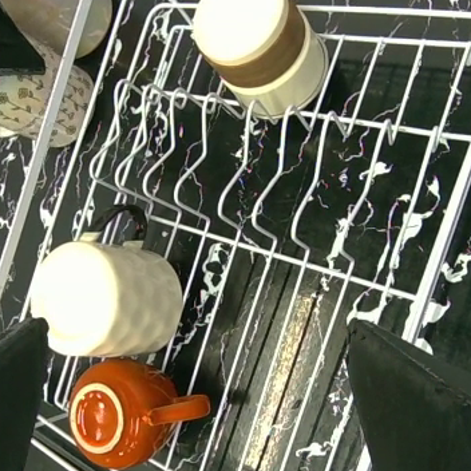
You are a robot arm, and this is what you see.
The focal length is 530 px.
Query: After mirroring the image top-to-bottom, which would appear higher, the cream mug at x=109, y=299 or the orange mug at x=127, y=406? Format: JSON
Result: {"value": "the orange mug"}
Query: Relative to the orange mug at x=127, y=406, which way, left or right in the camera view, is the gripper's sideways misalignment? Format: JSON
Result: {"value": "right"}
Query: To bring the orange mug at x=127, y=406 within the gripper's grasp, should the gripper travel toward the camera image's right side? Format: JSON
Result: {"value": "no"}
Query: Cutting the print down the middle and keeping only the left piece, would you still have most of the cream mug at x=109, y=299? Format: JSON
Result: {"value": "yes"}
